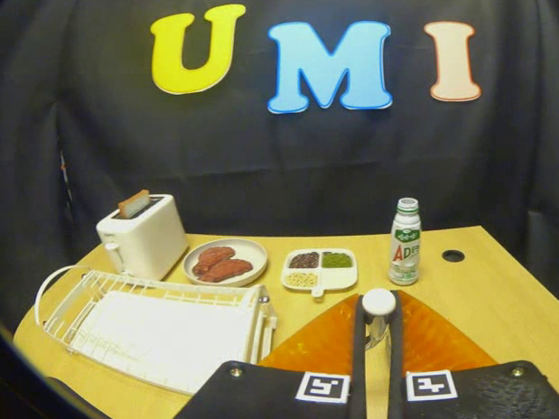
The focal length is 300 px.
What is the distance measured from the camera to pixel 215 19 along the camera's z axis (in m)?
0.727

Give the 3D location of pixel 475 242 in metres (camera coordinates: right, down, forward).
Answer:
(0.478, 0.109, 0.618)

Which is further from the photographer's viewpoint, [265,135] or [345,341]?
[265,135]

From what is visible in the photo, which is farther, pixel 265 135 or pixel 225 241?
pixel 265 135

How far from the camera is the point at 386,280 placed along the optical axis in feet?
1.830

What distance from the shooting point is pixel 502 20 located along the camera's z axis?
1.858 feet

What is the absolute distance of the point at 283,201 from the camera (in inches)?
35.17

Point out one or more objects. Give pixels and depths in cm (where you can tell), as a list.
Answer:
- spoon (377, 302): 11.8 cm
- table (521, 313): 35.0 cm
- small bottle (405, 240): 48.0 cm
- white dish rack (74, 300)
- small round dish (225, 262): 67.5 cm
- orange plate (330, 343): 9.9 cm

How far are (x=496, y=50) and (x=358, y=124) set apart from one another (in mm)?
554

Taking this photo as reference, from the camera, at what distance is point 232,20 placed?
2.376ft

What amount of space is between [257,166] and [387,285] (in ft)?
1.741

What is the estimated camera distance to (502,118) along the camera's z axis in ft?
2.271

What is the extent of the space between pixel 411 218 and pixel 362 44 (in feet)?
2.010

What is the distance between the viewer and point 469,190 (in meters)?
0.796

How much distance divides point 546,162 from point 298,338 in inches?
38.91

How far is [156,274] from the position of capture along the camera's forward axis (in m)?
0.606

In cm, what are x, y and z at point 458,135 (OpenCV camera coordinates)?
(52.9, -25.8, 74.5)

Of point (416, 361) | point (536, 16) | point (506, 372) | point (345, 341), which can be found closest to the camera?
point (506, 372)
